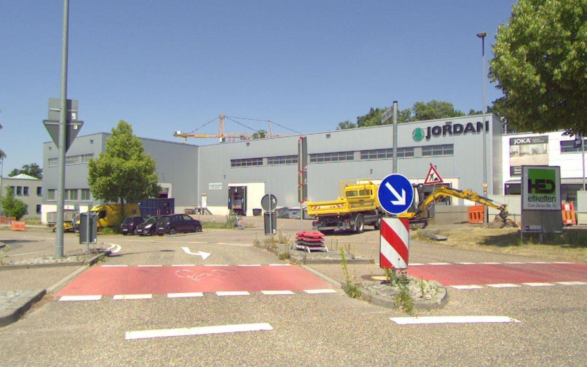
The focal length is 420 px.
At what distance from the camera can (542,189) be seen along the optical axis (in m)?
14.9

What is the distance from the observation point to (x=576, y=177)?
1821 inches

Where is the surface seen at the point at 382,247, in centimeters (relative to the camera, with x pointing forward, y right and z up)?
(659, 133, -94)

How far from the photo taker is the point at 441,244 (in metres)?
15.4

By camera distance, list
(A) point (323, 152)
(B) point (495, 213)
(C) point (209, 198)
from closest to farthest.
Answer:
(B) point (495, 213) → (A) point (323, 152) → (C) point (209, 198)

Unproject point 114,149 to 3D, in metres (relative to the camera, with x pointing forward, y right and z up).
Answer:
(34.70, -15.33, 2.79)

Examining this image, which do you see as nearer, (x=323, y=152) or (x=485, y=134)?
(x=485, y=134)

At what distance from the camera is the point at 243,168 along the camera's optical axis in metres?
65.1

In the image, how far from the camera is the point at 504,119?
50.5 feet

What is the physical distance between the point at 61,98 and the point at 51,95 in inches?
11.9

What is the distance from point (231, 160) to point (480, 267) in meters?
70.7

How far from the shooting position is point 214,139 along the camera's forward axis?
6924 cm

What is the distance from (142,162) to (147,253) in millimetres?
25937

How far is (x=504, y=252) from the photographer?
42.2 feet

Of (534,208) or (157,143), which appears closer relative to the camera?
(534,208)

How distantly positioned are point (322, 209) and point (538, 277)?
1574 centimetres

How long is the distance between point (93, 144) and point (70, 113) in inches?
2128

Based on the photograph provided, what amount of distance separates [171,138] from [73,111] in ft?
196

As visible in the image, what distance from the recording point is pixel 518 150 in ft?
161

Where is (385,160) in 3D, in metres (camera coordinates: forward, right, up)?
(52.26, 10.96, 2.67)

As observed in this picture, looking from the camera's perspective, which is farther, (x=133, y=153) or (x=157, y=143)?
(x=157, y=143)

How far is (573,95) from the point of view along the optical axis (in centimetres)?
1373

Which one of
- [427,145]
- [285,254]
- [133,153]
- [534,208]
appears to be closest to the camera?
[285,254]
